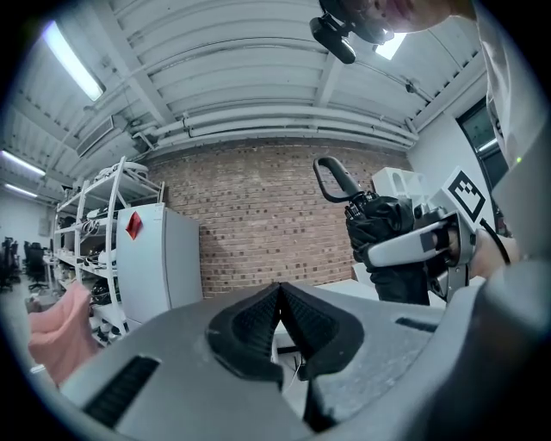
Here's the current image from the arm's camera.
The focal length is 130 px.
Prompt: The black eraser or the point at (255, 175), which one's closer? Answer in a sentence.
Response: This image doesn't seem to have a black eraser in it.

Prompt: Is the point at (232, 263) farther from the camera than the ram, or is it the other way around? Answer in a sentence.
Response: I'd need a view that shows the ram, and this one doesn't.

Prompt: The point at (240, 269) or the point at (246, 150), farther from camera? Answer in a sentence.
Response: I'd go with the point at (246, 150).

